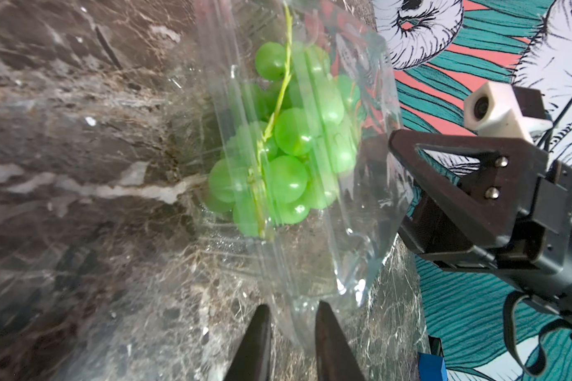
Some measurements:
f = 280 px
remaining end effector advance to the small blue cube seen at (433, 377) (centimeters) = 15.3
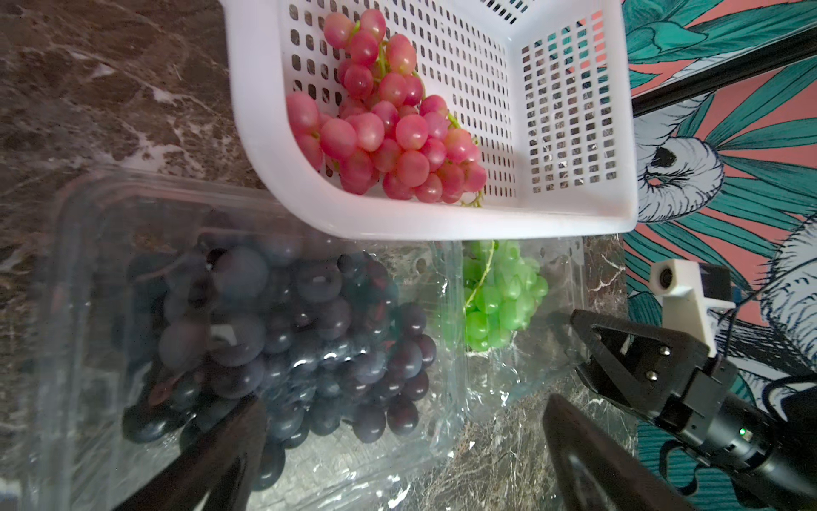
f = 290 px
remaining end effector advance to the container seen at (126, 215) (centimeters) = 6.8
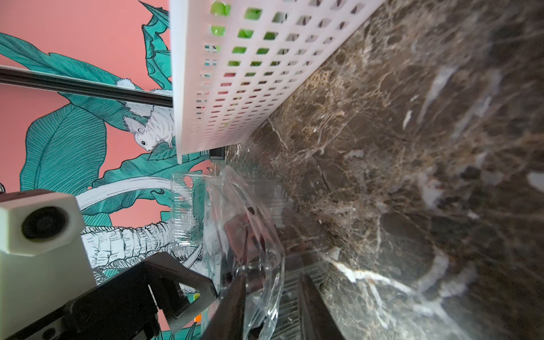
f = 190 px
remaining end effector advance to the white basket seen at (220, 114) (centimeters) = 11.4
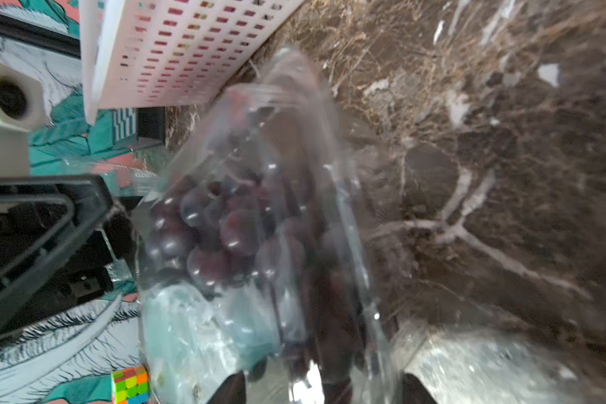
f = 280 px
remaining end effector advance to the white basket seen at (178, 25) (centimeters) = 13.1
